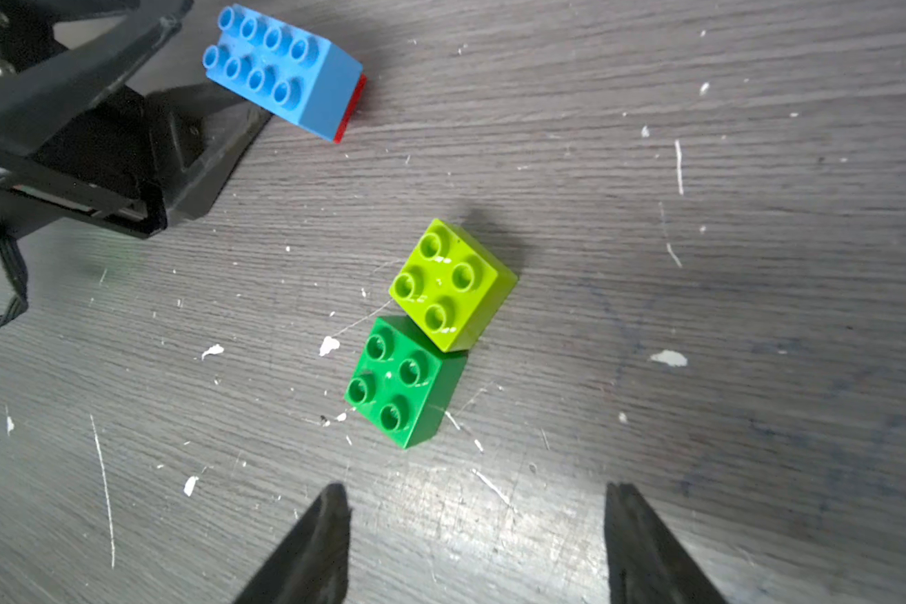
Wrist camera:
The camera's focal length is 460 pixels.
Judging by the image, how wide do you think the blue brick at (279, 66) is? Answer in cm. Close to 3.3 centimeters.
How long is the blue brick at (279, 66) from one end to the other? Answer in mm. Around 62 millimeters long.
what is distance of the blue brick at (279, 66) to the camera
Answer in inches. It's about 7.1 inches away.
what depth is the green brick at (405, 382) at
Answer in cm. Its depth is about 15.5 centimeters.
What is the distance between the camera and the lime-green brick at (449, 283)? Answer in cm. Maybe 15.6 centimeters.
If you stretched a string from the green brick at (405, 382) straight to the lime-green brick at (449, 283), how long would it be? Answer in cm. My estimate is 3.4 centimeters.
